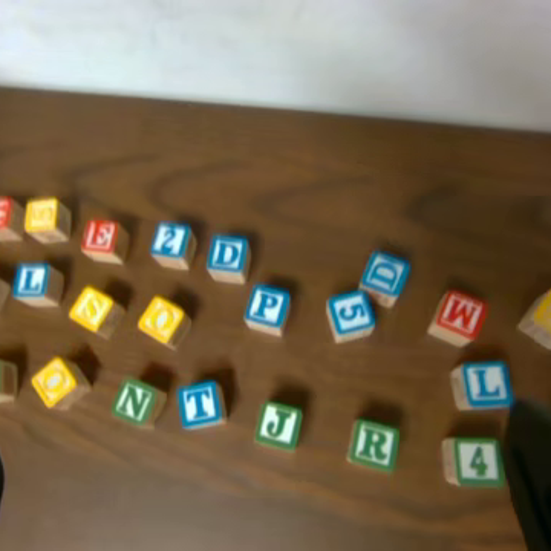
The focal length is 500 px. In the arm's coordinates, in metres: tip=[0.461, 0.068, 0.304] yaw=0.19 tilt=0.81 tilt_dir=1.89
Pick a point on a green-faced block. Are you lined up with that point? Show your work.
Green-faced block: pixel (279, 426)
Spot straight below the gripper: (292, 466)
Error right in the picture ≈ -0.007 m
Error up in the picture ≈ 0.028 m
Picture right, in the arm's axes = (cos(yaw), sin(yaw)) = (cos(0.19), sin(0.19)) = (0.982, 0.189)
Picture up, in the arm's axes = (-sin(yaw), cos(yaw)) = (-0.189, 0.982)
Move = error right × picture right + error up × picture up = -0.007 × (0.982, 0.189) + 0.028 × (-0.189, 0.982) = (-0.012, 0.026) m
Target = tip + move = (0.461, 0.068) + (-0.012, 0.026) = (0.449, 0.094) m
Length of the move = √((-0.012)² + 0.026²) = 0.029 m
Lined up (within 0.02 m)? 0.029 ≥ 0.02, so no
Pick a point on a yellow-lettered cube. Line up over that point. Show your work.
Yellow-lettered cube: pixel (164, 322)
Spot straight below the gripper: (292, 466)
Error right in the picture ≈ -0.098 m
Error up in the picture ≈ 0.109 m
Picture right, in the arm's axes = (cos(yaw), sin(yaw)) = (cos(0.19), sin(0.19)) = (0.982, 0.189)
Picture up, in the arm's axes = (-sin(yaw), cos(yaw)) = (-0.189, 0.982)
Move = error right × picture right + error up × picture up = -0.098 × (0.982, 0.189) + 0.109 × (-0.189, 0.982) = (-0.117, 0.089) m
Target = tip + move = (0.461, 0.068) + (-0.117, 0.089) = (0.344, 0.157) m
Length of the move = √((-0.117)² + 0.089²) = 0.147 m
Lined up before moving (within 0.02 m)? 0.147 ≥ 0.02, so no
